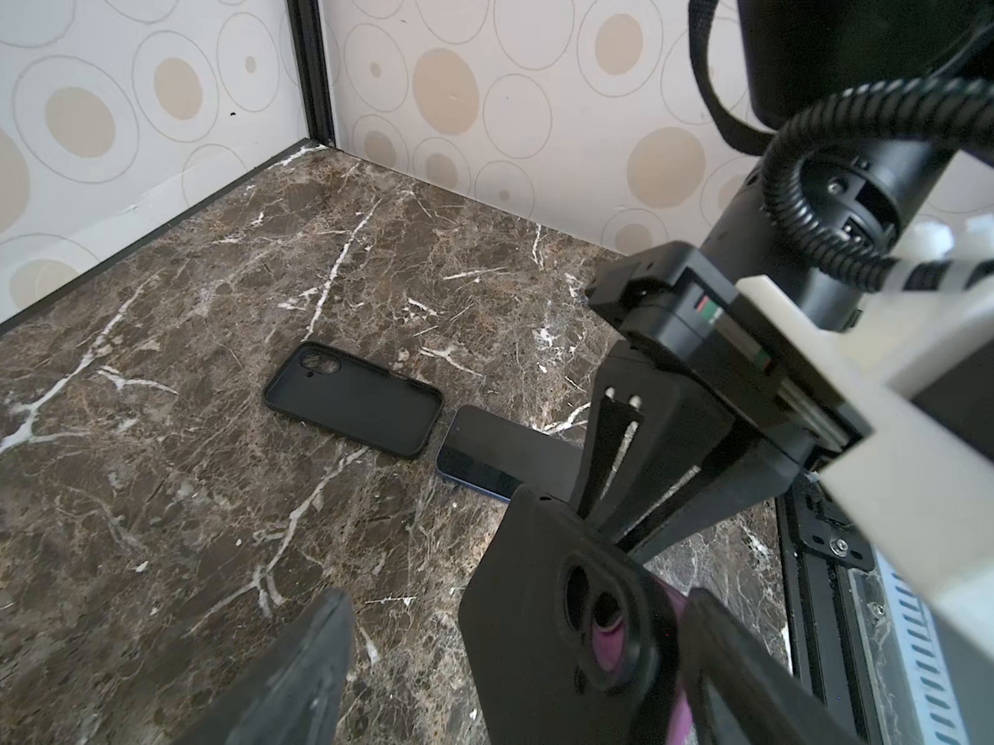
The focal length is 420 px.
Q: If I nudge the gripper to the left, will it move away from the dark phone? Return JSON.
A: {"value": false}
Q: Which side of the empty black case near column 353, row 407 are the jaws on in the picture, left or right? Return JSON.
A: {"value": "right"}
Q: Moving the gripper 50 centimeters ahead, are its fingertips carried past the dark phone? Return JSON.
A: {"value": true}
